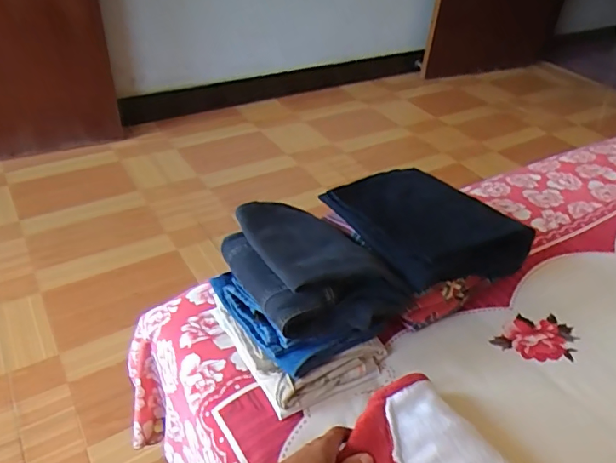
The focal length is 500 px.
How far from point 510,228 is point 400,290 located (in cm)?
19.2

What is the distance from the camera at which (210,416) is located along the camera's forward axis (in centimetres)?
60.3

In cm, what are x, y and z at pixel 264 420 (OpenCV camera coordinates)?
(-5.1, 22.0, 58.3)

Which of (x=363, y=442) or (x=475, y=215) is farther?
(x=475, y=215)

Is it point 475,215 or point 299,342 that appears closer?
point 299,342

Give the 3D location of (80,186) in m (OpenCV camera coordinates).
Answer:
(-0.694, -0.136, 1.530)

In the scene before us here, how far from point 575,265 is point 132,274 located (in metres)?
1.048

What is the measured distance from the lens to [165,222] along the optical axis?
149.9cm

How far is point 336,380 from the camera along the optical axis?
2.014ft

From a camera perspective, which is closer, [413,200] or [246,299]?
[246,299]

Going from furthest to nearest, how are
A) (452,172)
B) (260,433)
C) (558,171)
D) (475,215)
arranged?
(452,172) > (558,171) > (475,215) > (260,433)

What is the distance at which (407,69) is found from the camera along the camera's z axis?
2.338 meters

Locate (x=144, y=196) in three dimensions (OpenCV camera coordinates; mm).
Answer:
(-518, -112, 1588)

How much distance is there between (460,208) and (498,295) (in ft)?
0.464

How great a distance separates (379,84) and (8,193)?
150.2 centimetres

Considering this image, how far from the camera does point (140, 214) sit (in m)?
1.518

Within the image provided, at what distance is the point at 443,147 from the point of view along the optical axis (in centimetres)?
195.9

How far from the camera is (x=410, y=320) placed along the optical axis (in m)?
0.665

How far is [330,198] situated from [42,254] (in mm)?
967

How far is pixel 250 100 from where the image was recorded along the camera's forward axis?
214.4 cm

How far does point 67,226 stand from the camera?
1390mm

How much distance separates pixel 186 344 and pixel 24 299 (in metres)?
0.786

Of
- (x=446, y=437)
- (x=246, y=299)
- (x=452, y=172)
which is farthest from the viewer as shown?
(x=452, y=172)
